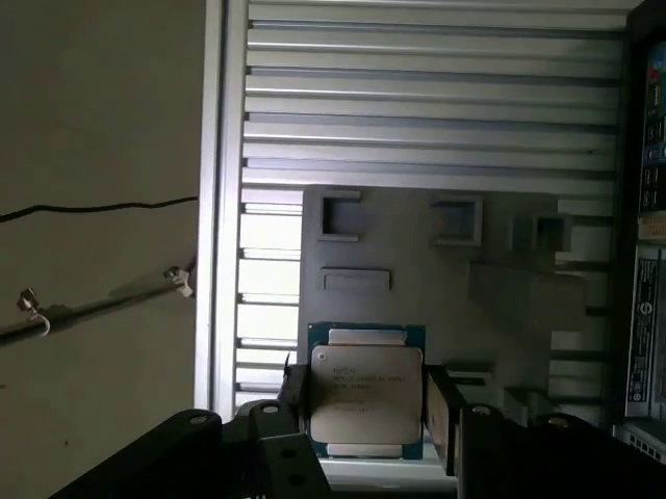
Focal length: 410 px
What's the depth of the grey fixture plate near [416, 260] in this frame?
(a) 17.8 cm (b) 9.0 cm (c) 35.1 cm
c
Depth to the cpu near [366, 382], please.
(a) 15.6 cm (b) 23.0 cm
a
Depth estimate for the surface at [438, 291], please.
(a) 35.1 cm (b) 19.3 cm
a
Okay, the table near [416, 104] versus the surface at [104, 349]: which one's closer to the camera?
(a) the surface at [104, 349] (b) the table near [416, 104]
b
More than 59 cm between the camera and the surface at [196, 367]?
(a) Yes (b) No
b
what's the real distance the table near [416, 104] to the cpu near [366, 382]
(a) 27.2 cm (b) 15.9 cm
a
